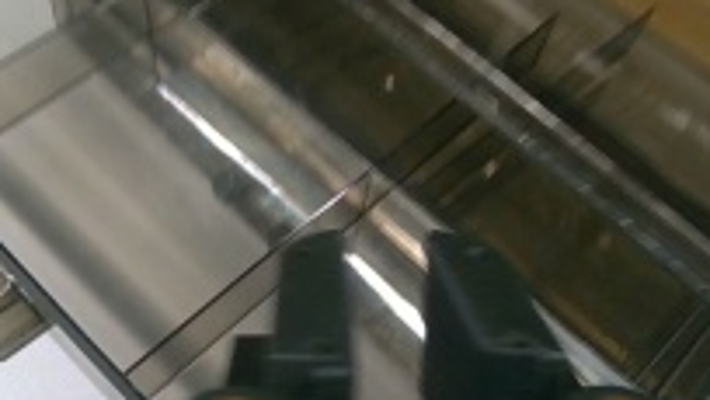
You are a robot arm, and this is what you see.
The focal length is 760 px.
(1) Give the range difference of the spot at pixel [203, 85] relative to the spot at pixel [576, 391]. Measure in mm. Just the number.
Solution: 150
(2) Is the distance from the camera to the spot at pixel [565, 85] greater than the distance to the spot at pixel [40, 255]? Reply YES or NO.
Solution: YES
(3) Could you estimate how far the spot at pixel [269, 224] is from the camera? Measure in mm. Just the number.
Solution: 234
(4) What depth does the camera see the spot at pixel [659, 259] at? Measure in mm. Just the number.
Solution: 135
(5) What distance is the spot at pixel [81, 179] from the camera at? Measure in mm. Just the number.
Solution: 243
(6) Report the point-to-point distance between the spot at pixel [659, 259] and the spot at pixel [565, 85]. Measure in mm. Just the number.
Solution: 140
